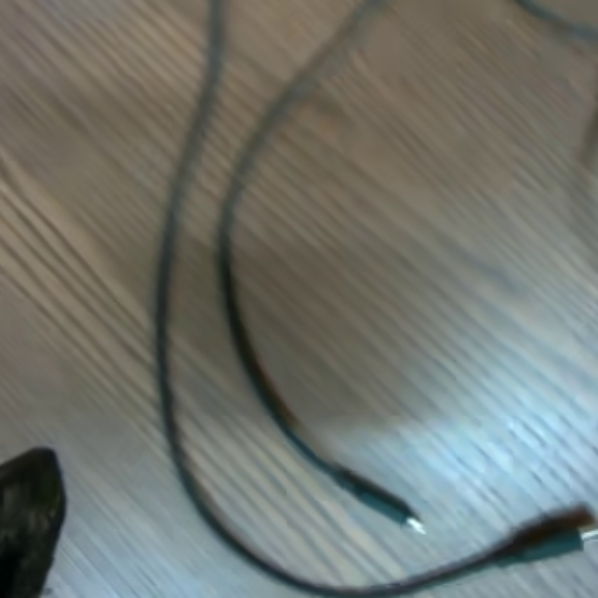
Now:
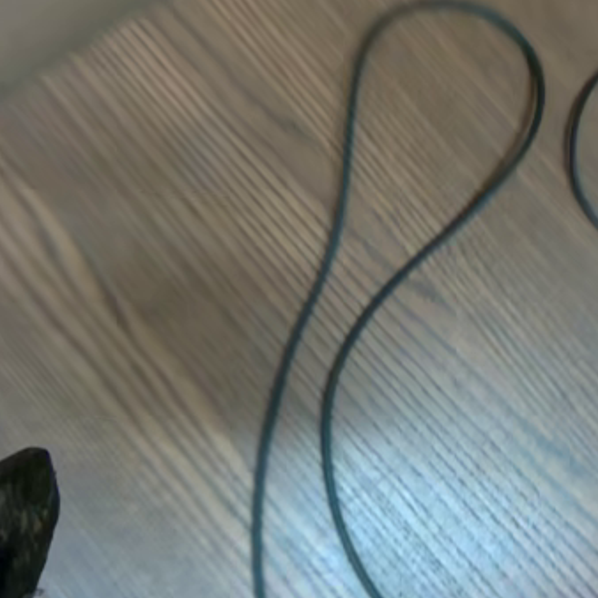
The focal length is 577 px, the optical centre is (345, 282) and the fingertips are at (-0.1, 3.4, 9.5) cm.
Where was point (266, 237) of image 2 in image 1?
[141, 68]
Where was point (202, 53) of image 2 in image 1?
out of view
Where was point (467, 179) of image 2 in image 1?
out of view
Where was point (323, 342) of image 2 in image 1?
[212, 173]
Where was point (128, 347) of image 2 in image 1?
[13, 199]
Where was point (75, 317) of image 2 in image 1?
out of view
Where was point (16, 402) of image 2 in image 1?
out of view
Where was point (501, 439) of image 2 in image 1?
[419, 258]
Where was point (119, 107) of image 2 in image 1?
out of view
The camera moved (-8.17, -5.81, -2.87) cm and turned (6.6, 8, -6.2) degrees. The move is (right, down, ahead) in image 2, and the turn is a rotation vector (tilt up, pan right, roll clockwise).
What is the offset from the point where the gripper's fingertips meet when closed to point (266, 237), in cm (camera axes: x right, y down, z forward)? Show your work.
Same point in image 1: (141, 68)
Lens distortion: small
Without the rotation = (141, 68) rotated by (-6.6, -8, 6.2) degrees = (77, 106)
Disparity in x = 77 - 266 = -189 px
Pixels from centre = 77 - 345 = -268 px
Depth = (focal length · move right - pixels from centre · move ahead) / disparity = (577 · (-8.17) - (-268) · (-2.87)) / (-189) = (-4714.09 - 769.16) / (-189) = -5483.25 / (-189) = 29.0 cm
Right of the camera = (x - centre x) · depth / focal length = (266 - 345) · 29.0 / 577 = -4.0 cm
Down from the camera = (y - centre y) · depth / focal length = (237 - 282) · 29.0 / 577 = -2.3 cm
From the fingertips = (right, down, depth) - fingertips = (-4.0, -2.3, 29.0) - (-0.1, 3.4, 9.5) = (-3.9, -5.7, 19.5) cm
Is that point where the fingertips would close? no
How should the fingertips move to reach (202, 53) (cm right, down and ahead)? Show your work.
Same point in image 1: out of view, so can't triangulate
Depth by eye ≈ 29.9 cm
Right of the camera = (x - centre x) · depth / focal length = (202 - 345) · 29.9 / 577 = -7.4 cm
Down from the camera = (y - centre y) · depth / focal length = (53 - 282) · 29.9 / 577 = -11.9 cm
From the fingertips = (right, down, depth) - fingertips = (-7.4, -11.9, 29.9) - (-0.1, 3.4, 9.5) = (-7.3, -15.3, 20.4) cm
Is that point where the fingertips would close? no
